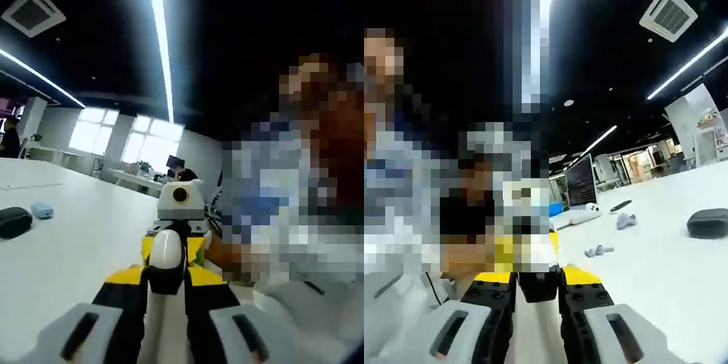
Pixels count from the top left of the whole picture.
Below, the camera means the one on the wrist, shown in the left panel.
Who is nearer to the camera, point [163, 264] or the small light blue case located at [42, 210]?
point [163, 264]
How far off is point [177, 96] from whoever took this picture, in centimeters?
315.4
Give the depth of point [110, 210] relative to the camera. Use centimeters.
45.4
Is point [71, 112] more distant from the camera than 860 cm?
No.
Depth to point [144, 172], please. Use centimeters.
322.5
